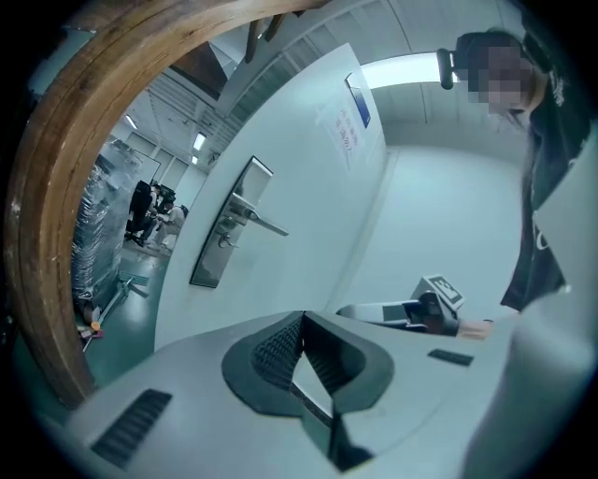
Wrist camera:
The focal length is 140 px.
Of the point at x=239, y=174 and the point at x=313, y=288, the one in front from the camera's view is the point at x=239, y=174.
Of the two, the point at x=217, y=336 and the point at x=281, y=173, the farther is the point at x=281, y=173.
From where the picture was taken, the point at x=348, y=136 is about 53.3 centimeters away.
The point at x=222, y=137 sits 255.8 centimeters from the camera.
